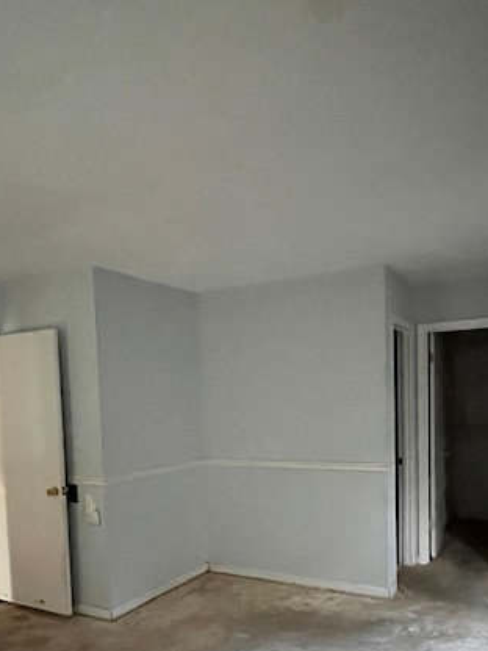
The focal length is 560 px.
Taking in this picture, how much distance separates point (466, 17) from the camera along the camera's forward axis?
5.00 feet

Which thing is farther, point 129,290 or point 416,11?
point 129,290

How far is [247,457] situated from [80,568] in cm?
159

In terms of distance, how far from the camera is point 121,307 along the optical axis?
409 centimetres

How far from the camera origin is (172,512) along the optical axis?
169 inches

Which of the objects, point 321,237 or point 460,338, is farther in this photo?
point 460,338

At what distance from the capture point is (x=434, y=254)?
3.86 meters

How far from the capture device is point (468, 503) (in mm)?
6167

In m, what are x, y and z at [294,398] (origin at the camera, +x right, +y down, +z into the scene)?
(0.41, 0.61, 4.41)

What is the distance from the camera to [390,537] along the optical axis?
3894 mm

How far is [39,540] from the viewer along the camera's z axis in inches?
149

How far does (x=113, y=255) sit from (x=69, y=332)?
0.67m

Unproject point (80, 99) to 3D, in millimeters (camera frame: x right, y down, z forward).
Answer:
(-485, -637, 1844)

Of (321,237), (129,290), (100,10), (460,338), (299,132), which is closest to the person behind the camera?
(100,10)

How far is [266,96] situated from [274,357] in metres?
2.83

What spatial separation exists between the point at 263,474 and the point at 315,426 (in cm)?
62

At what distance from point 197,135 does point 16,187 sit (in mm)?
877

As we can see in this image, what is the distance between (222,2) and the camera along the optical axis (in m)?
1.46

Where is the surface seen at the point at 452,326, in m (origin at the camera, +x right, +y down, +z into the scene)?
(1.72, 0.06, 4.69)

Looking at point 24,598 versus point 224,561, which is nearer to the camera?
point 24,598

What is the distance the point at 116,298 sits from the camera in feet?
13.3

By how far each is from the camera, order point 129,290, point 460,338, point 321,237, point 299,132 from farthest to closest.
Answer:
point 460,338, point 129,290, point 321,237, point 299,132

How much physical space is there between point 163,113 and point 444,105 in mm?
884
